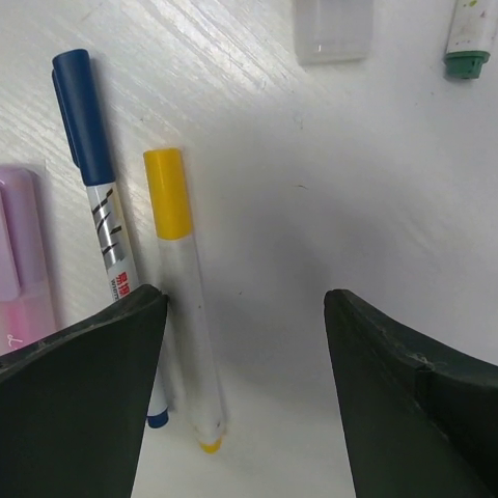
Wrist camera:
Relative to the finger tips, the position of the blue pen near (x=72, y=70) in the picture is higher.
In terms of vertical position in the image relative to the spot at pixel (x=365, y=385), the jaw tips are further up.
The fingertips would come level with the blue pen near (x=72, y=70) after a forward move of 4.0 cm.
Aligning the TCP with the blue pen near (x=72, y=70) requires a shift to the left.
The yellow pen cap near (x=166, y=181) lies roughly 4.9 cm from the fingertips.
